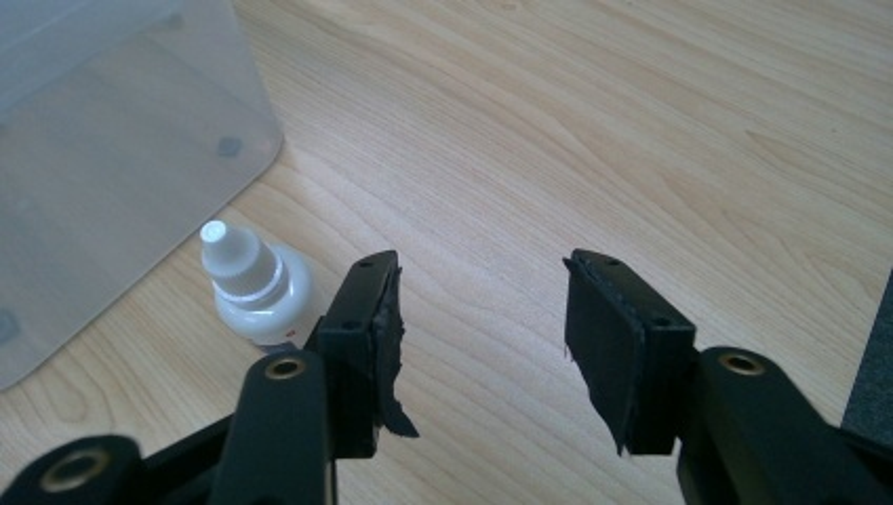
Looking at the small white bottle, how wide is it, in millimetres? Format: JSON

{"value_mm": 28}

